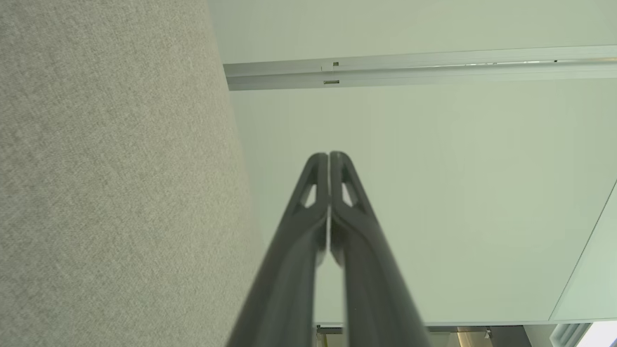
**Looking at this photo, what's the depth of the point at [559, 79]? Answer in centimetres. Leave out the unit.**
64.5

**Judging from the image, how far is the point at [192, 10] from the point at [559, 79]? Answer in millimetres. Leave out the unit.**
699

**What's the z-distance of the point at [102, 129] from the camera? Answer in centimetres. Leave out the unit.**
20.3

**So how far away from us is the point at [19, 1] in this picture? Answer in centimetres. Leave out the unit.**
14.8

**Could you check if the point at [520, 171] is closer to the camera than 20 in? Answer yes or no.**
no

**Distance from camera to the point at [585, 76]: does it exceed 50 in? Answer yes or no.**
no

